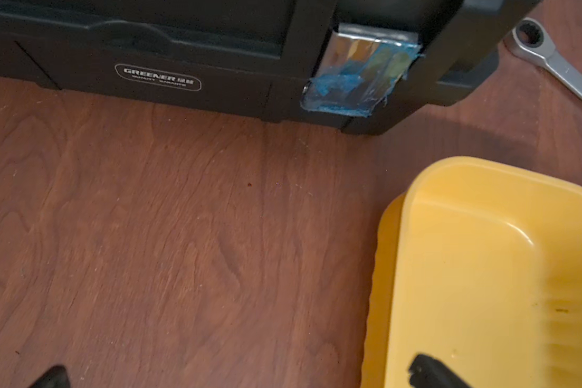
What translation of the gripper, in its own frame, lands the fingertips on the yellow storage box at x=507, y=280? right: 8.2 inches, down: 4.7 inches, forward: 6.1 inches
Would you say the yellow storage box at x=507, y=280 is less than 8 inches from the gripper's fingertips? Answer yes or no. no
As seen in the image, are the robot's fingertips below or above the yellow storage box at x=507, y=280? below
